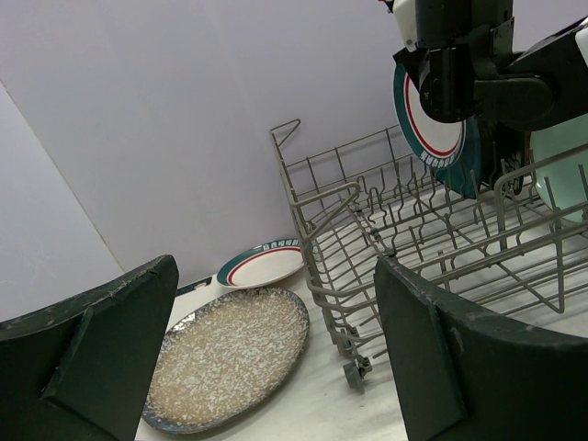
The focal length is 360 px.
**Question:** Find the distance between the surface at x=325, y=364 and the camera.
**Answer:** 46.0 centimetres

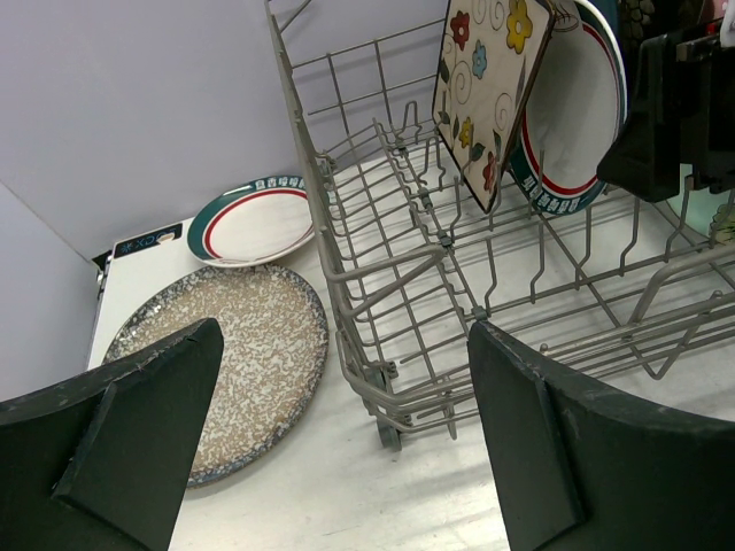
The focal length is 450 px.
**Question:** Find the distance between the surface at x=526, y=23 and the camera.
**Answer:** 37.9 centimetres

